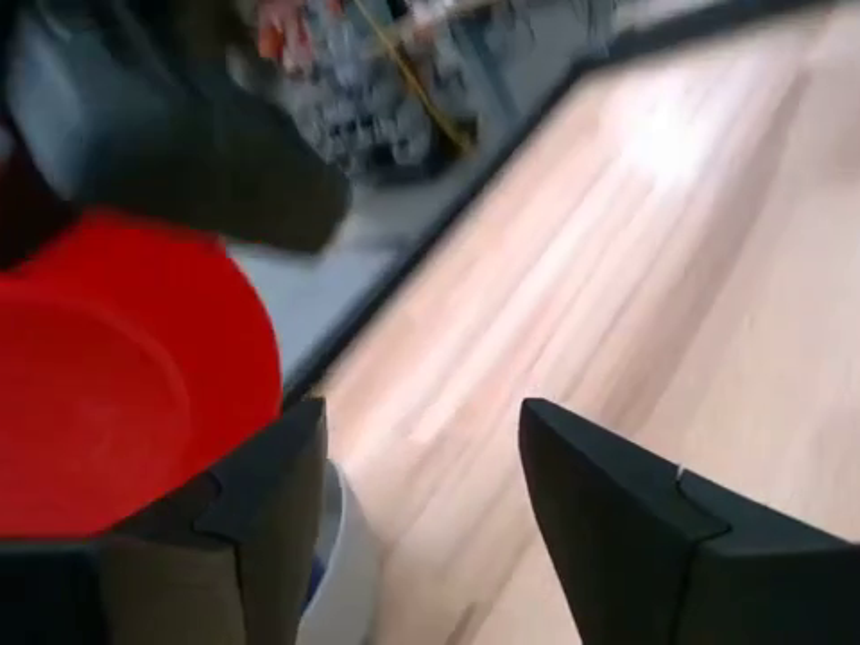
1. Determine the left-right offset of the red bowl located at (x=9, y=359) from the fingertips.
left by 124 mm
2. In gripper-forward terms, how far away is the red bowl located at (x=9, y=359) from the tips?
69 mm
